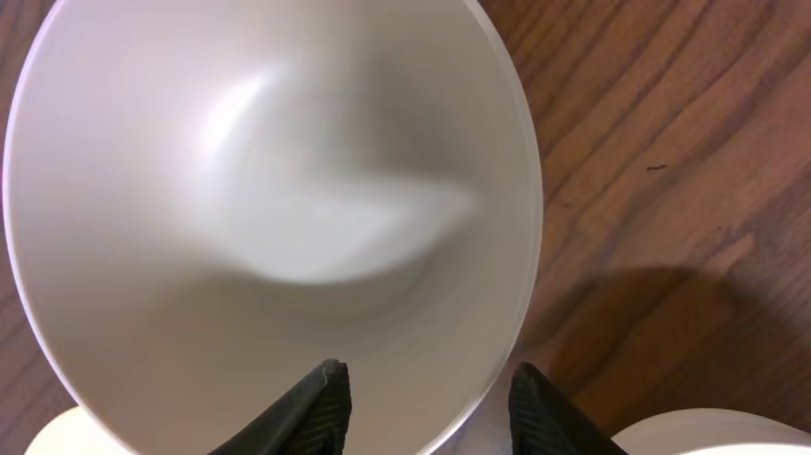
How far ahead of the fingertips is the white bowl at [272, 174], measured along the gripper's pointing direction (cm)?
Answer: 11cm.
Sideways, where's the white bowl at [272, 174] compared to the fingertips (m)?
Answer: 0.07m left.
